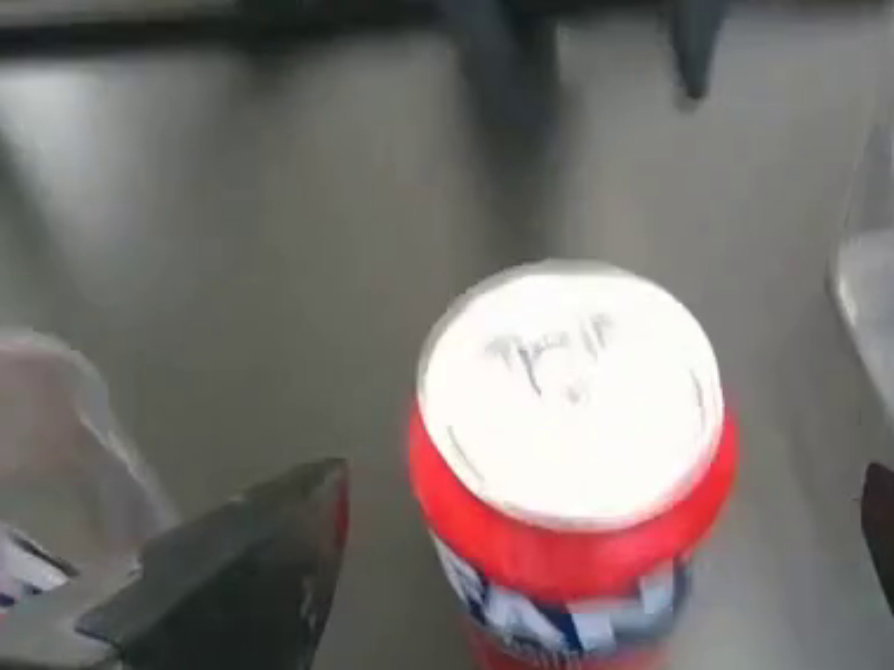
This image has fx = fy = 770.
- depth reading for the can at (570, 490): 12 centimetres.
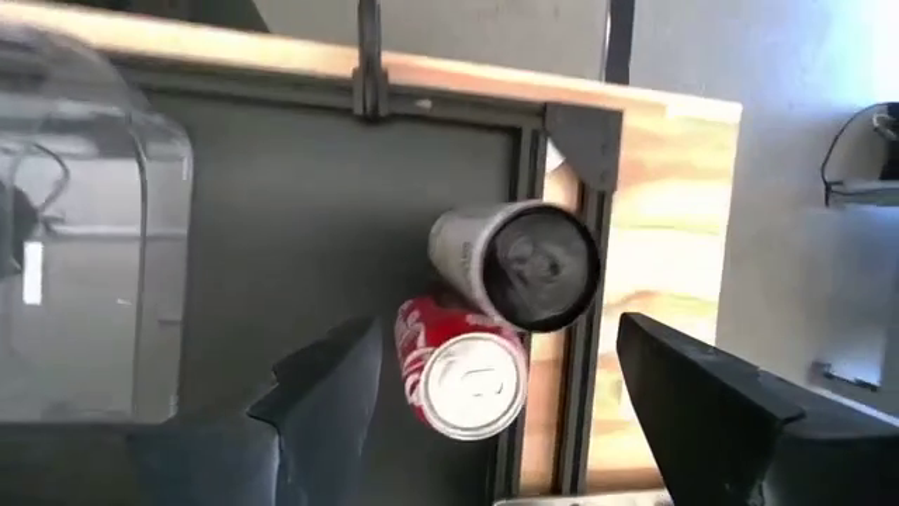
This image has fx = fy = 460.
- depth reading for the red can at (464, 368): 22 centimetres.
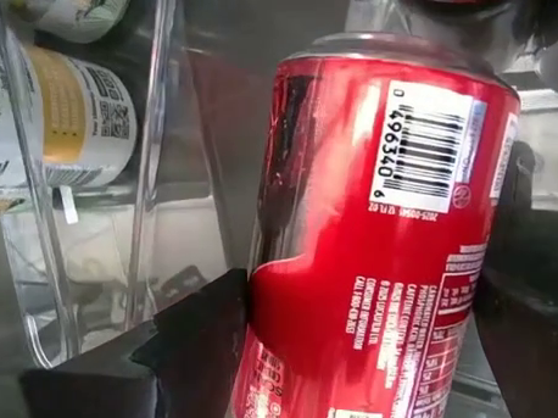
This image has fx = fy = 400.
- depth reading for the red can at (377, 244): 8 centimetres.
